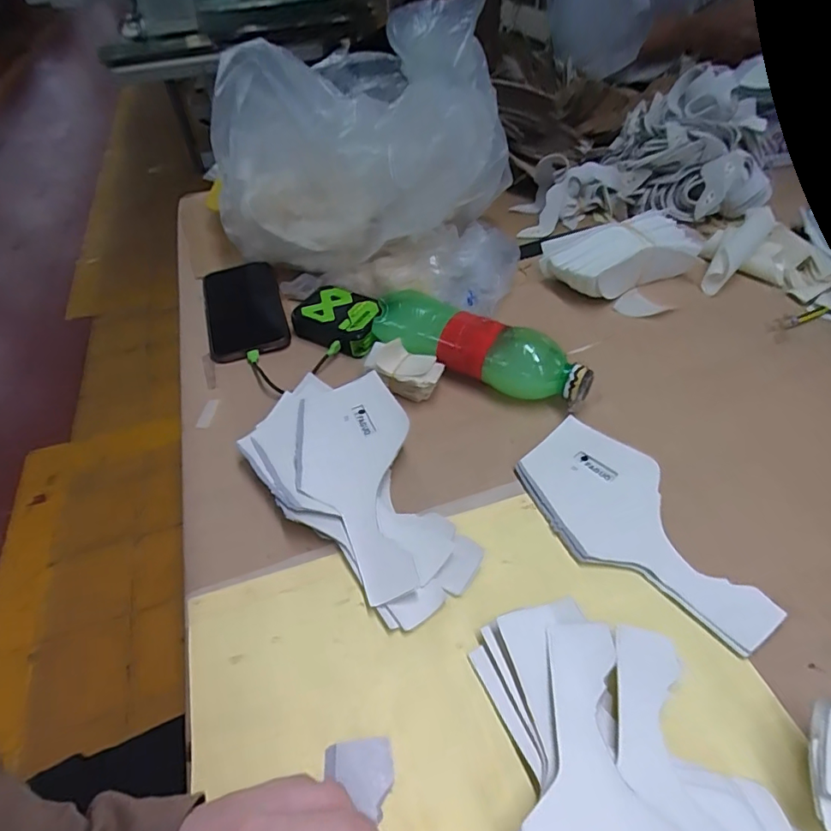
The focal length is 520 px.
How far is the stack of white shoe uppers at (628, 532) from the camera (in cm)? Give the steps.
Opposite edges: (548, 435), (749, 655)
Real span ≈ 21.1 cm
Span in the image = √((749 − 548)² + (655 − 435)²) = 298 px
Distance from the camera = focal length × real span / span in the image = 520 × 21.1 / 298 = 36.8 cm
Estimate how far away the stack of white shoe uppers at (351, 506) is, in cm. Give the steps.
Opposite edges: (283, 394), (441, 606)
Real span ≈ 20.2 cm
Span in the image = √((441 − 283)² + (606 − 394)²) = 264 px
Distance from the camera = focal length × real span / span in the image = 520 × 20.2 / 264 = 39.8 cm
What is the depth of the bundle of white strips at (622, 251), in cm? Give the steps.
Opposite edges: (552, 278), (692, 235)
Real span ≈ 16.1 cm
Span in the image = √((692 − 552)² + (278 − 235)²) = 146 px
Distance from the camera = focal length × real span / span in the image = 520 × 16.1 / 146 = 57.3 cm
